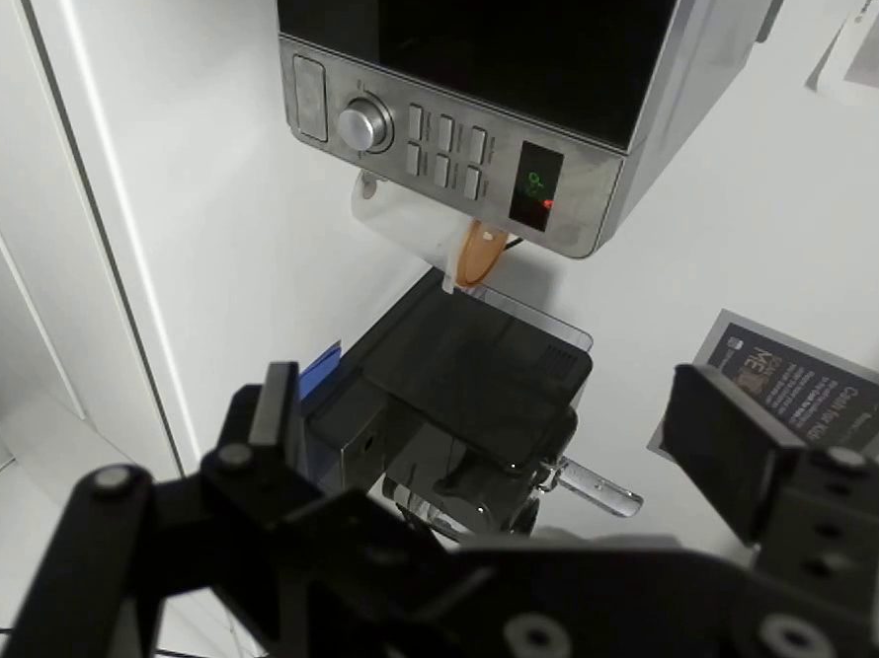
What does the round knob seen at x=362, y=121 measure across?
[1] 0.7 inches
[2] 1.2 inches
[2] 1.2 inches
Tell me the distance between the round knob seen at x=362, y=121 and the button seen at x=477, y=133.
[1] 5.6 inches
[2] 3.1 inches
[2] 3.1 inches
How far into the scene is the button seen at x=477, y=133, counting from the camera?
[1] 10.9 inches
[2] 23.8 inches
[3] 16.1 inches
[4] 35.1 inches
[3] 16.1 inches
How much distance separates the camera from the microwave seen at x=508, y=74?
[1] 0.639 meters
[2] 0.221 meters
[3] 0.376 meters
[3] 0.376 meters
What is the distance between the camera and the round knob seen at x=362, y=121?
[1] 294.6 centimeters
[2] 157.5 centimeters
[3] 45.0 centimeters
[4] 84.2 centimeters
[3] 45.0 centimeters
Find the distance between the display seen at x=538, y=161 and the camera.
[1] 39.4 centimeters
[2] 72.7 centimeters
[1] 39.4 centimeters
